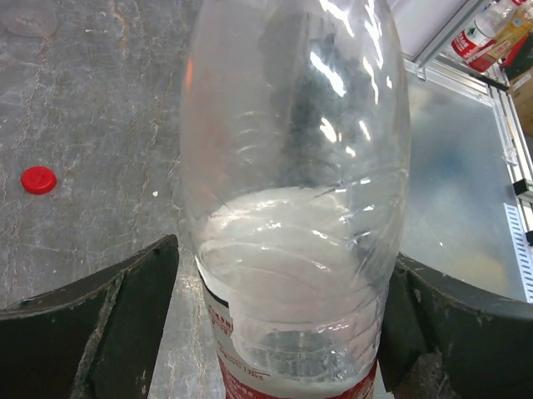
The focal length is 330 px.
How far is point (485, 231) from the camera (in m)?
0.583
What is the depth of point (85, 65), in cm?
45.6
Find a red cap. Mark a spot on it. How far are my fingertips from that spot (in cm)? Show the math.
Where the fingertips would meet: at (267, 243), depth: about 14.9 cm
Red cap: at (37, 179), depth: about 36.1 cm
Forward = object depth - fingertip depth = 36.1 - 14.9 = 21.2 cm
Right of the fingertips: about -25.9 cm
Down from the fingertips: about -4.4 cm
Total distance = sqrt(forward^2 + right^2 + down^2) = sqrt(21.2^2 + (-25.9)^2 + (-4.4)^2) = 33.8 cm
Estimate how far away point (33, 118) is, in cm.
39.9
